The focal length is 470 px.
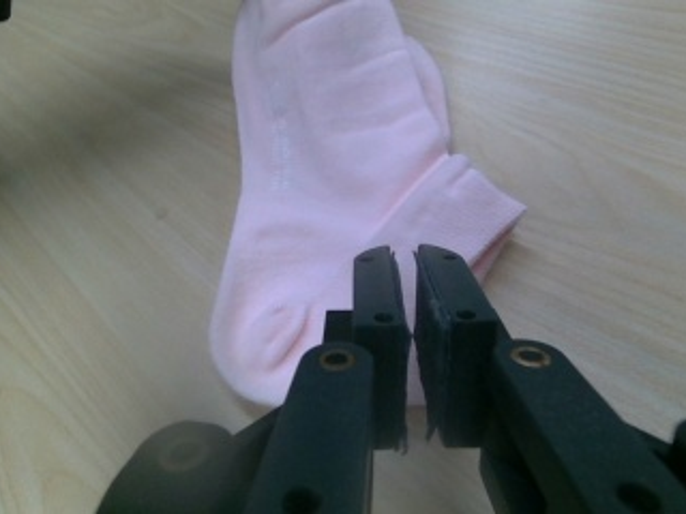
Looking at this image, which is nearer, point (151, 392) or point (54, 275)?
point (151, 392)

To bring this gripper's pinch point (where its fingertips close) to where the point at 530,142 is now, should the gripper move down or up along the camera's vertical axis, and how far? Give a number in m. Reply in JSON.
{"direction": "up", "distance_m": 0.051}

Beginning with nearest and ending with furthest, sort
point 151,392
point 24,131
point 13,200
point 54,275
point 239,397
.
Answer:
point 239,397 → point 151,392 → point 54,275 → point 13,200 → point 24,131

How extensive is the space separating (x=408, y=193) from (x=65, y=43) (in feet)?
0.995

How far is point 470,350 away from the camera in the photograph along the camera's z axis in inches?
2.97

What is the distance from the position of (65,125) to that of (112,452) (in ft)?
0.655

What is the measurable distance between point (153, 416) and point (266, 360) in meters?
0.044

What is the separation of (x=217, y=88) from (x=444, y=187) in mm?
153

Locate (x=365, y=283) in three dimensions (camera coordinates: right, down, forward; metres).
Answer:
(0.004, 0.005, 0.089)

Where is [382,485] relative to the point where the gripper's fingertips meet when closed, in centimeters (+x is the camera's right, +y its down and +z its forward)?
(-0.4, 4.8, 0.2)

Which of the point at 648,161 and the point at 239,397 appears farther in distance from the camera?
the point at 648,161

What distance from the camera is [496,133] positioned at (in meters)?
0.175

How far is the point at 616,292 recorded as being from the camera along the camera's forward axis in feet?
0.418

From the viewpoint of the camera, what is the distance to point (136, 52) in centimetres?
29.4

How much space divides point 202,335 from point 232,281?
2.0cm

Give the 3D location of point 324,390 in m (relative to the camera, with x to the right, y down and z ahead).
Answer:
(-0.002, 0.018, 0.064)

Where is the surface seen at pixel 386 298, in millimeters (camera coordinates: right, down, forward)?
(8, 8, 84)

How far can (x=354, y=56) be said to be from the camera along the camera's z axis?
198 millimetres

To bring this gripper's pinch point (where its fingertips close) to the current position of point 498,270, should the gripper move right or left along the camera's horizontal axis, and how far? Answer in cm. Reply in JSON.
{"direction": "right", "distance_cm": 3.1}

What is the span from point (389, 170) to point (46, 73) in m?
0.265

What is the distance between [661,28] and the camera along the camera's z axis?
0.187m

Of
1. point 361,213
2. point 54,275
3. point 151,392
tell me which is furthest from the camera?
point 54,275

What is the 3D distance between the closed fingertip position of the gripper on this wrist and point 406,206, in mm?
53

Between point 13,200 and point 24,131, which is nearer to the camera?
point 13,200

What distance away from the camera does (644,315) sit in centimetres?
12.1

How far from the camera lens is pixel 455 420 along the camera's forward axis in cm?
7.7

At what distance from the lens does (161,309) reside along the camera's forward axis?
16.5cm
